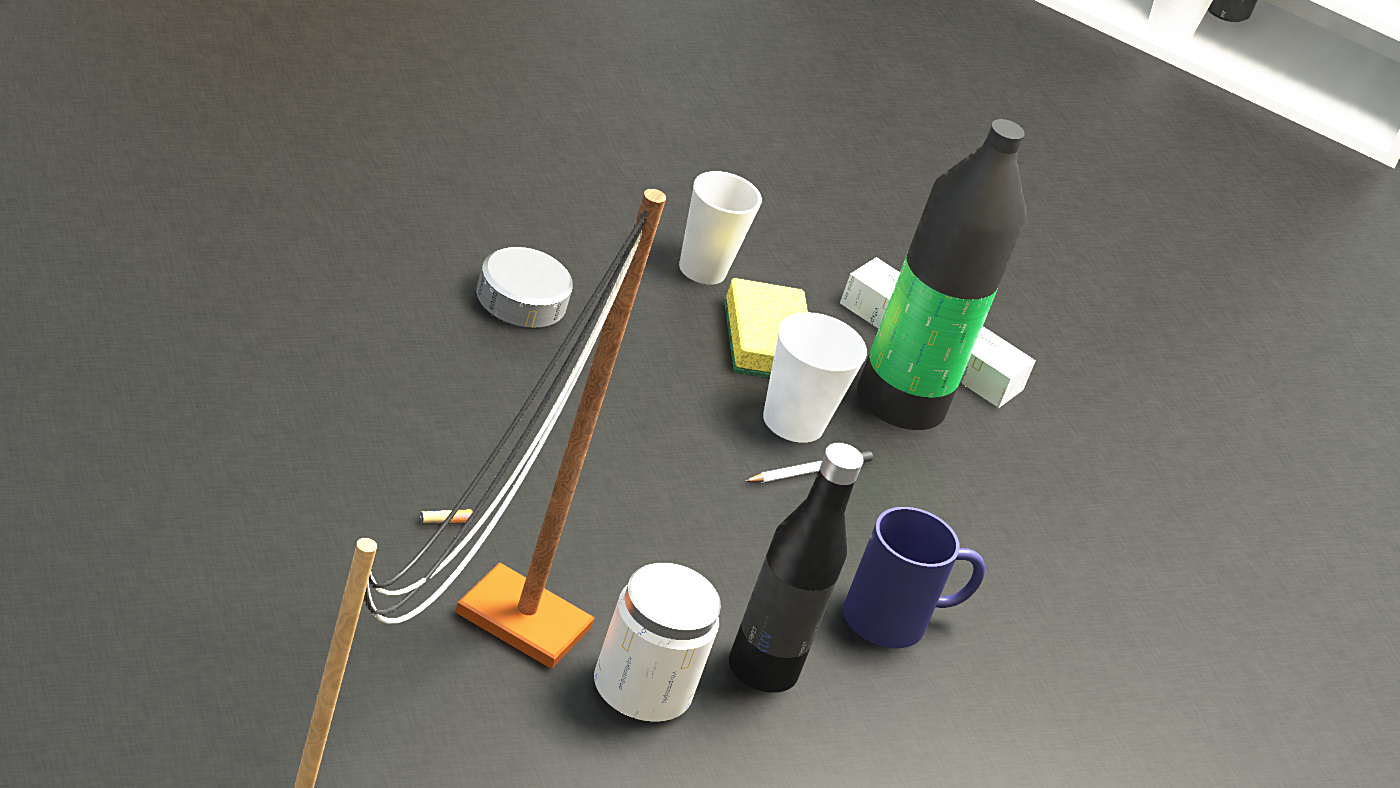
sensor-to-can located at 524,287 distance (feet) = 8.7
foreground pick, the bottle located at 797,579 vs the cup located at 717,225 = bottle
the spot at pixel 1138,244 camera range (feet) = 10.0
